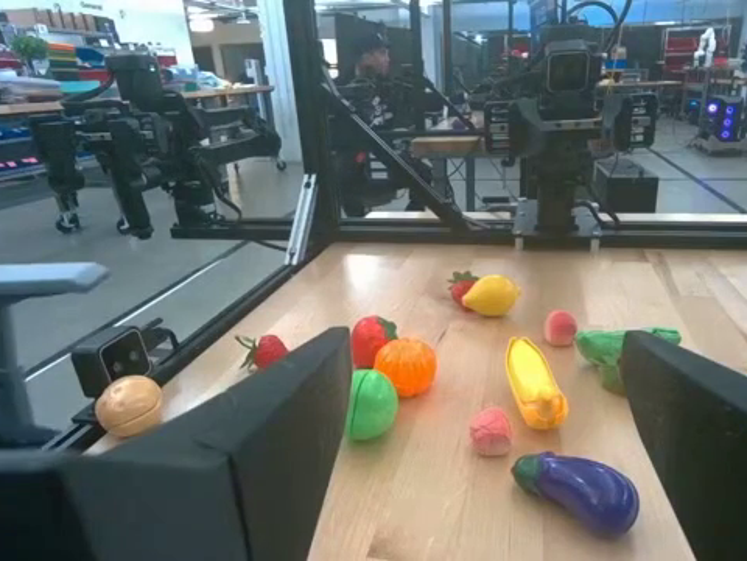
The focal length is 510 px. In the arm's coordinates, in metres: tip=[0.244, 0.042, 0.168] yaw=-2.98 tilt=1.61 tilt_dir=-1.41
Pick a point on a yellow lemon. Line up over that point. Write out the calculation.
Yellow lemon: pixel (490, 298)
Going straight down, the gripper lands: below the image
Offset right in the image ≈ 0.038 m
Offset up in the image ≈ 0.398 m
Image right, in the arm's axes = (cos(yaw), sin(yaw)) = (cos(-2.98), sin(-2.98)) = (-0.987, -0.161)
Image up, in the arm's axes = (-sin(yaw), cos(yaw)) = (0.161, -0.987)
Move = offset right × image right + offset up × image up = 0.038 × (-0.987, -0.161) + 0.398 × (0.161, -0.987) = (0.027, -0.399) m
New position = tip + move = (0.244, 0.042) + (0.027, -0.399) = (0.271, -0.357) m
Length of the move = √(0.027² + (-0.399)²) = 0.400 m
Lined up to begin with (within 0.02 m)? 0.400 ≥ 0.02, so no
